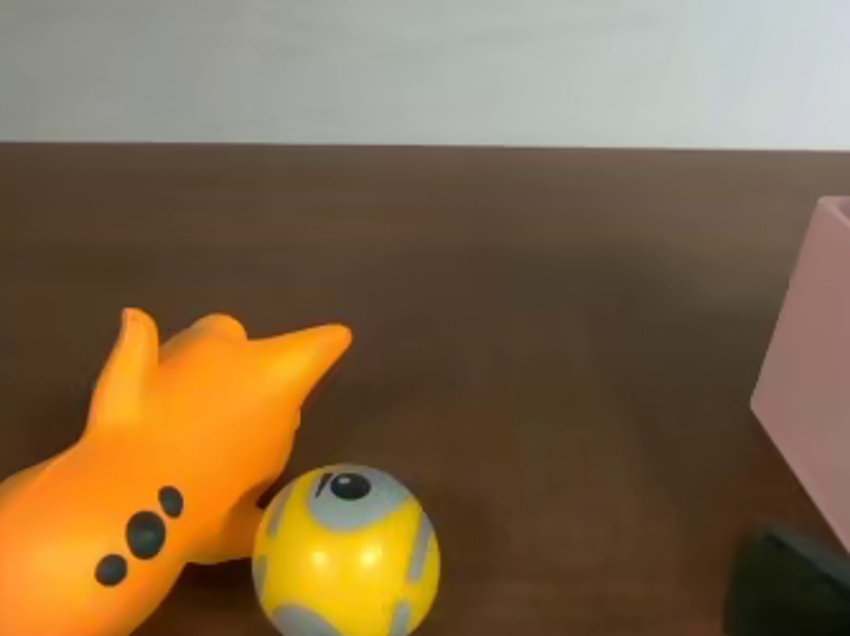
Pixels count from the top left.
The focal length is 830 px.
> Knock the yellow ball into the orange toy: which way does the orange toy go on camera, right or left?
left
> Nudging the orange toy sideways with fingers on its left side in the camera's view: toward the gripper or away from the gripper?
toward the gripper
